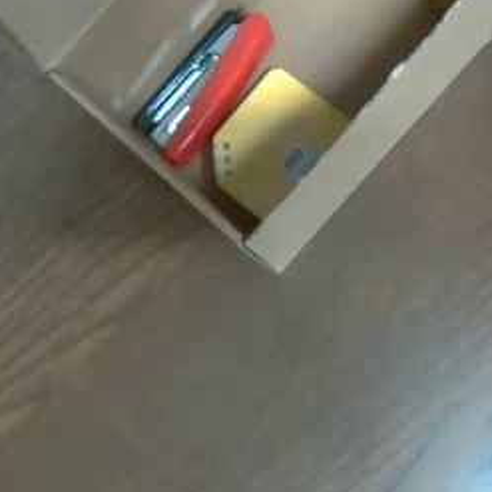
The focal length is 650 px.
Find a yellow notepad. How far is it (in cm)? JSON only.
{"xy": [285, 126], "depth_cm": 39.1}
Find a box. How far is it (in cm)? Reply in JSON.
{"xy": [383, 22], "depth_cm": 39.8}
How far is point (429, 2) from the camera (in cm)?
39.5
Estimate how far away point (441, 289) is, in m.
0.383
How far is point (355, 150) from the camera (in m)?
0.315
